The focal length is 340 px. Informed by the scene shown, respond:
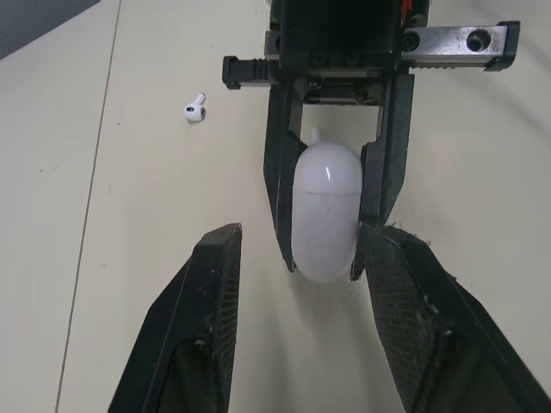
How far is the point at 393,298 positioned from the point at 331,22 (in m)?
0.082

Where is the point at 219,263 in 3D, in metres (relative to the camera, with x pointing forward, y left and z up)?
(0.072, 0.012, -0.012)

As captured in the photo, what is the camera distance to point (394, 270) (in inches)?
2.93

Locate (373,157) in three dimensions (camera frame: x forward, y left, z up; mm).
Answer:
(111, -32, 16)

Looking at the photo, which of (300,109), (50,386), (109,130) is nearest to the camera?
(300,109)

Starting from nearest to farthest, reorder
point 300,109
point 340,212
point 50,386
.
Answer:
1. point 340,212
2. point 300,109
3. point 50,386

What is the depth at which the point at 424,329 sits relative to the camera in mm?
62

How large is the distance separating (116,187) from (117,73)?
16.2 centimetres

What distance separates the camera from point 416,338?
0.214 ft

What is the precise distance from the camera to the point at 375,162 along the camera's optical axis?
111mm

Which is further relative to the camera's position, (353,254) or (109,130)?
(109,130)

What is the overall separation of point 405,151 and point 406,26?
40 mm

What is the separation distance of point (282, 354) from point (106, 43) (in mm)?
427

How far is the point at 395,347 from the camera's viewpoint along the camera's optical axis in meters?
0.075

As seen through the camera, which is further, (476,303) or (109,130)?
(109,130)

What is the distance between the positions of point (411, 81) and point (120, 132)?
0.872 ft

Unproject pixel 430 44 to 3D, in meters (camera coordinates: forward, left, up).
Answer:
(0.104, -0.048, 0.050)

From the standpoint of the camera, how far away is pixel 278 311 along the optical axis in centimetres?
16.6

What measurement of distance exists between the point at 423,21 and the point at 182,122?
0.204 metres

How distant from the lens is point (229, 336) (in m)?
0.073

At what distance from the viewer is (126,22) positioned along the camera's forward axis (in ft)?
1.354

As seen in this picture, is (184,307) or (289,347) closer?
(184,307)

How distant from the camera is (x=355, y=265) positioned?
100 millimetres
